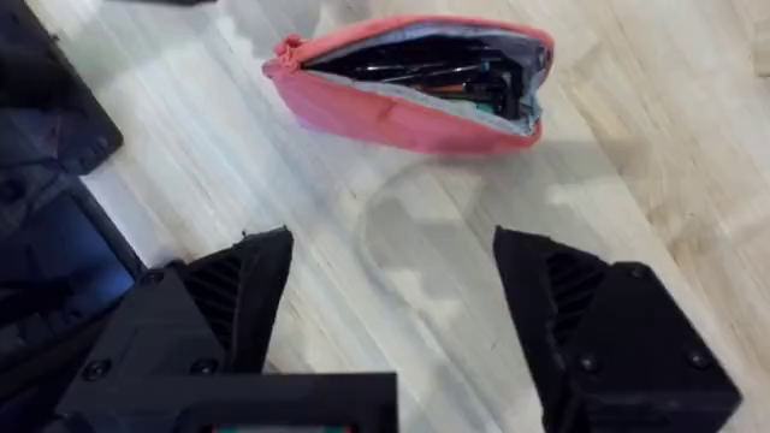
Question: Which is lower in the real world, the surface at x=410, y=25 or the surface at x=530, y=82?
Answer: surface at x=530, y=82

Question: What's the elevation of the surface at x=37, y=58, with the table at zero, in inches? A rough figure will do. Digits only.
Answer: 1

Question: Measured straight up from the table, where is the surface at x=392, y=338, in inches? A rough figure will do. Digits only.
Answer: 0

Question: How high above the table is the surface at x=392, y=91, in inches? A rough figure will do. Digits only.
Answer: 3

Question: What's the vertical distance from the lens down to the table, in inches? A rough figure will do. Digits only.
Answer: 16

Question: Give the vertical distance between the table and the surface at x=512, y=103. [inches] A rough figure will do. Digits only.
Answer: 1

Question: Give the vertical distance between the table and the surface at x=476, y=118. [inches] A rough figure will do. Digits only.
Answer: 3

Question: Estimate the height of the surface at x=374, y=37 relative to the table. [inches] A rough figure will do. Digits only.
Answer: 3

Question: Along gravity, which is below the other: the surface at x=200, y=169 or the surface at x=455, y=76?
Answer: surface at x=200, y=169

